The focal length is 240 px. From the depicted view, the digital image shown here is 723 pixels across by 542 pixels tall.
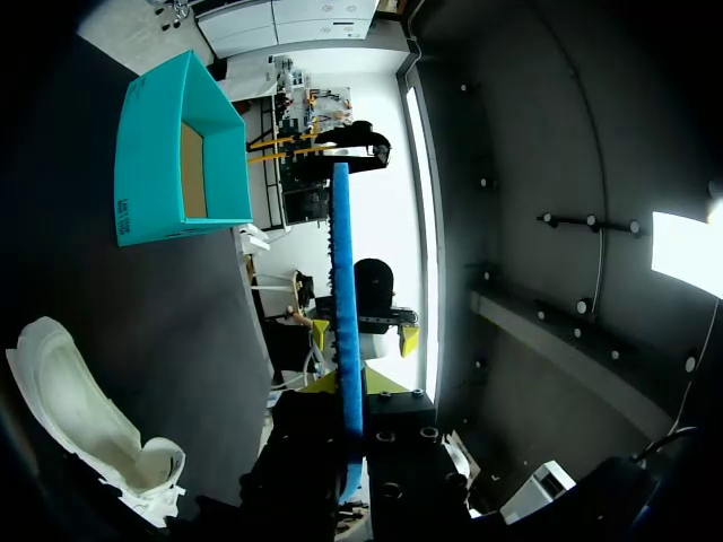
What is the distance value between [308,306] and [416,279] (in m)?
1.590

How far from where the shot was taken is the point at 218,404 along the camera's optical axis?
43.7 cm

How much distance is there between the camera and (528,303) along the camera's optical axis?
2.251 metres

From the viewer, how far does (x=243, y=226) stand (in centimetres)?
218.0

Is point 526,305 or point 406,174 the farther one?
point 406,174

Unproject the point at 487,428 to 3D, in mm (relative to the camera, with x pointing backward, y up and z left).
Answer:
(-3050, -2607, -2201)

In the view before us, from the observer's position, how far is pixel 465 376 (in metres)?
3.629

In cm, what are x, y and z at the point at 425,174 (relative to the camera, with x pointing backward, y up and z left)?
(-275.4, 129.9, -83.8)

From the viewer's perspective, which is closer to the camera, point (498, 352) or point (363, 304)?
point (363, 304)

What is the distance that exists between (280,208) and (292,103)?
141.9 centimetres

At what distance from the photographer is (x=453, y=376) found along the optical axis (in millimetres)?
3610

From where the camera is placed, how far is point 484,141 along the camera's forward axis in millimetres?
2500

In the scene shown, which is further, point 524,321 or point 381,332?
point 524,321

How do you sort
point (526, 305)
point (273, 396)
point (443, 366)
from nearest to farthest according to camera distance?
point (526, 305) → point (273, 396) → point (443, 366)

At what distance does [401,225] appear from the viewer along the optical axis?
323.0cm

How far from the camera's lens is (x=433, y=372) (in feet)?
11.542

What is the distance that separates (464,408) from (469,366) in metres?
1.032

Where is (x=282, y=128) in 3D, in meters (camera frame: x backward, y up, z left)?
(-2.275, 1.721, 0.882)

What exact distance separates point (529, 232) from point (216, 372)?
9.488 feet

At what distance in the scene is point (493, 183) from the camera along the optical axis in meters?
2.556

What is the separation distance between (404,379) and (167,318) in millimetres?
4037

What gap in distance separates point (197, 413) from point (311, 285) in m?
2.507

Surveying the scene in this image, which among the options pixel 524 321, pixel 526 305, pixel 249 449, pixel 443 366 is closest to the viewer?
pixel 249 449
